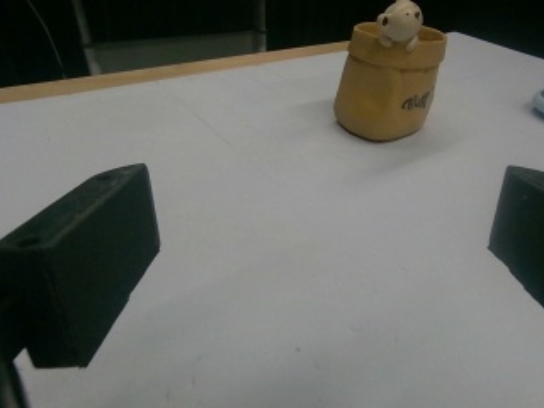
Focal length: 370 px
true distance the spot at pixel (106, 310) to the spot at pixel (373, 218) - 6.8 inches
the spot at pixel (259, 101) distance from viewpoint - 14.2 inches
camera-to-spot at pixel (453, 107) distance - 14.2 inches
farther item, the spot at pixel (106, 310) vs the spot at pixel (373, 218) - The spot at pixel (373, 218)
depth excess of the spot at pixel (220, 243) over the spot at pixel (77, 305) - 5.3 inches
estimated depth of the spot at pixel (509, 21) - 45.5 inches
